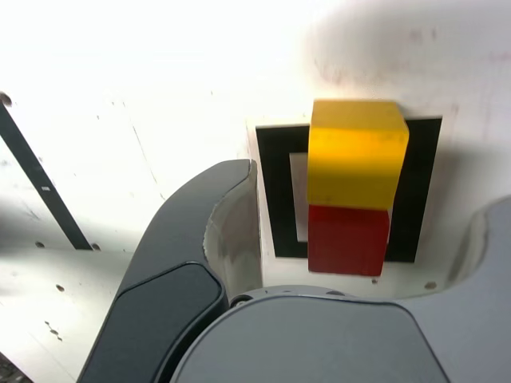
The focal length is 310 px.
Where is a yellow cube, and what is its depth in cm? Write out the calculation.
Position in the image: (357, 137)
Opposite edges: (308, 151), (404, 156)
Size in the image = √((404 − 308)² + (156 − 151)²) = 96 px
Physical size ≈ 3.7 cm
Distance from the camera = focal length × physical size ÷ size in the image = 310 × 3.7 ÷ 96 = 11.9 cm
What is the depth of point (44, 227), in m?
0.278
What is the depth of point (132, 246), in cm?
26.8
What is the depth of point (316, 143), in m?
0.127
